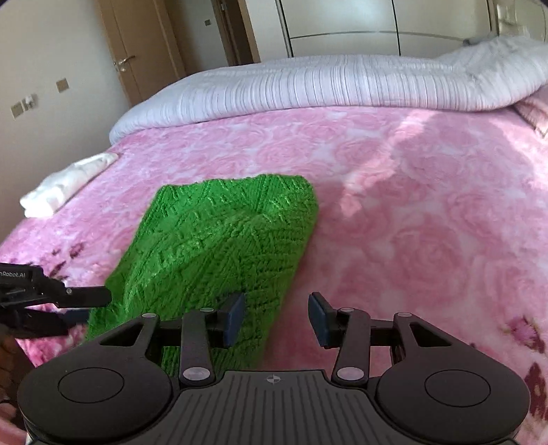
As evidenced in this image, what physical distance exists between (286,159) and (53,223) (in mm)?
594

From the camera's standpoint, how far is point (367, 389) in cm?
5.1

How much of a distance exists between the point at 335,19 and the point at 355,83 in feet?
5.122

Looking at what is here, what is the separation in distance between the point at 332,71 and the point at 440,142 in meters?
0.392

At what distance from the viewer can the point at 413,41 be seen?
146.0 cm

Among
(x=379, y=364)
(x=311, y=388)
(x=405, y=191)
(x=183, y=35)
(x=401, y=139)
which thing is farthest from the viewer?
(x=183, y=35)

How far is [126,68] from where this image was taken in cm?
145.4

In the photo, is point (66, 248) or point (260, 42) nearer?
point (66, 248)

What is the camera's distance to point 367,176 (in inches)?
15.60

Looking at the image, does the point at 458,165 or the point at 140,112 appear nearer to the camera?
the point at 458,165

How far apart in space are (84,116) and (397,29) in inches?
97.84

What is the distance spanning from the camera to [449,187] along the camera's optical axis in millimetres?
336

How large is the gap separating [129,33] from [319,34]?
1496 millimetres

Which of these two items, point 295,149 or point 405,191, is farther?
point 295,149

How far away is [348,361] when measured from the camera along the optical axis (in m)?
0.061

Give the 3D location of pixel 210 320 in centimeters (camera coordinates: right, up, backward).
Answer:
(-2.4, -3.7, -9.2)

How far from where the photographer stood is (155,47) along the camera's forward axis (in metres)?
1.645

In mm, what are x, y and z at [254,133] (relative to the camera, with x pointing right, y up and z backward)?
(-48, 226, -635)

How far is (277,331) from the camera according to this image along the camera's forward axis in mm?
215

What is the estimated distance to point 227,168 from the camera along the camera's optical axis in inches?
20.18

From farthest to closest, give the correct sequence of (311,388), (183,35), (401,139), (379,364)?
(183,35) → (401,139) → (379,364) → (311,388)

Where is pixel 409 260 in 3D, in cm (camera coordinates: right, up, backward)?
(14.5, -3.9, -25.0)

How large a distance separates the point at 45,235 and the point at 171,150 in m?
0.422
